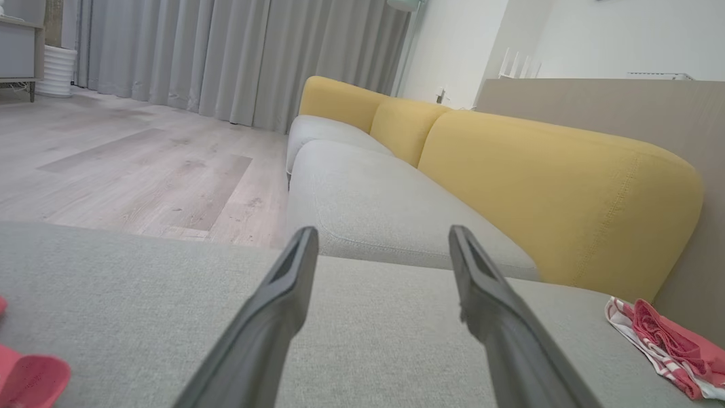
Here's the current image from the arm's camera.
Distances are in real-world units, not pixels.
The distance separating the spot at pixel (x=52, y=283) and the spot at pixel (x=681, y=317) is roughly 1.150 m.
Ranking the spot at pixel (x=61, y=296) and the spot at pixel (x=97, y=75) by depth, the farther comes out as the spot at pixel (x=97, y=75).
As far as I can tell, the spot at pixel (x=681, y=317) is 0.732 m from the camera.
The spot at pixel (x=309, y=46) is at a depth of 3.344 m.
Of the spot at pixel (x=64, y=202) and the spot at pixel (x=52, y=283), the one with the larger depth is the spot at pixel (x=64, y=202).
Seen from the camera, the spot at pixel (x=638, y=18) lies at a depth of 1.272 m.
